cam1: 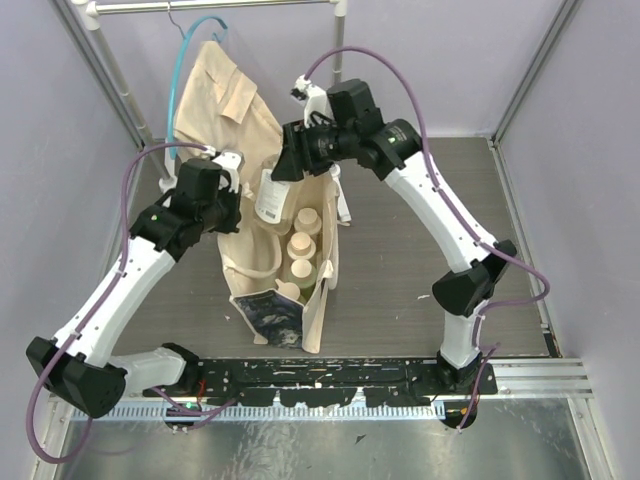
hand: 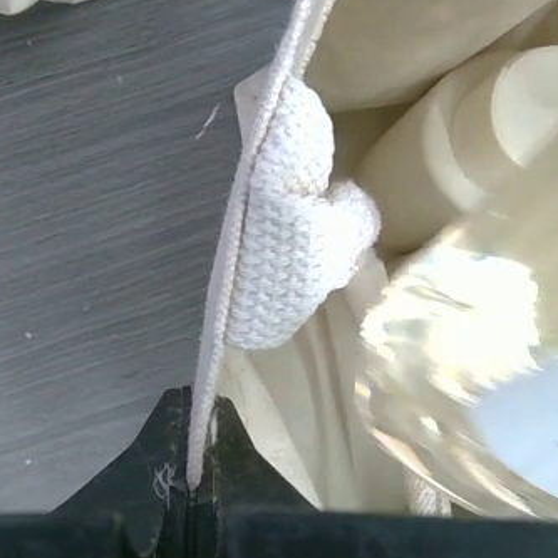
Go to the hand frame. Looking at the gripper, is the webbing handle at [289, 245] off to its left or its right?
Right
